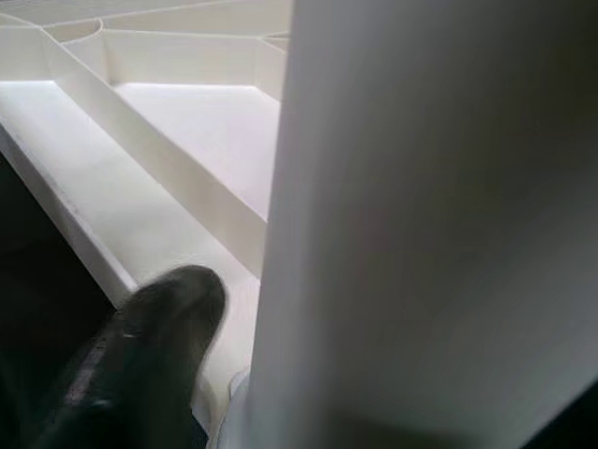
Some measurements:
[request] How far does point (448, 265) lie from the point of view of this shot in mm? Digits only.
[reply] 54
[request] I want to know how far point (158, 310) is from the camera. Use mm. Digits only.
[reply] 70
[request] Point to a leg, then give the depth in mm.
[reply] (434, 222), 48 mm
